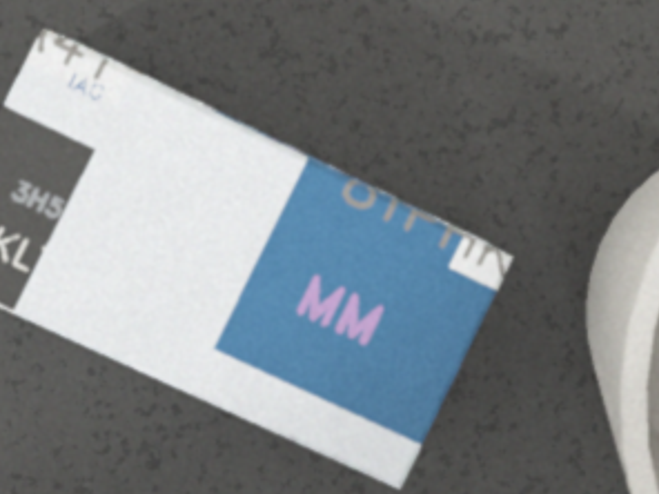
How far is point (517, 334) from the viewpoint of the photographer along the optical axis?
0.243 metres

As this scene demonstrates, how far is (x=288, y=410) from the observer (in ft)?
0.691

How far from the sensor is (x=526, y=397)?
244 millimetres

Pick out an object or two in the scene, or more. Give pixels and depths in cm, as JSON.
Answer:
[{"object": "box", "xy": [217, 259], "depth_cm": 20.8}]

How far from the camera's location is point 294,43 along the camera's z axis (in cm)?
23.8
